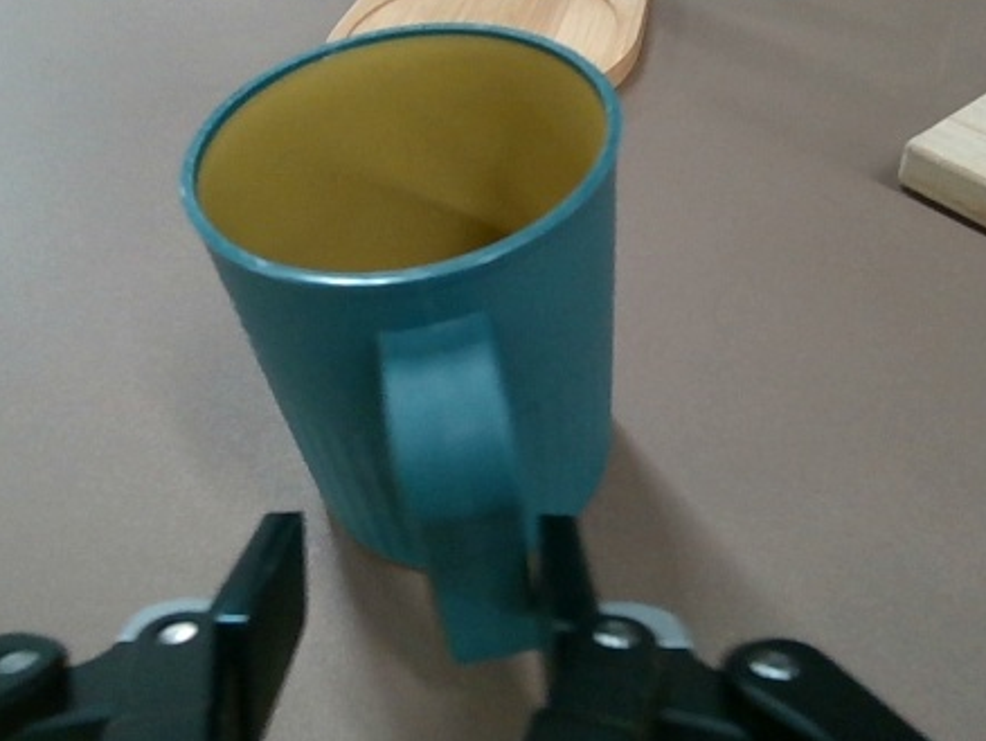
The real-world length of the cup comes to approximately 117 mm.
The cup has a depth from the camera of 213 mm.
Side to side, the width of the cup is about 67 mm.
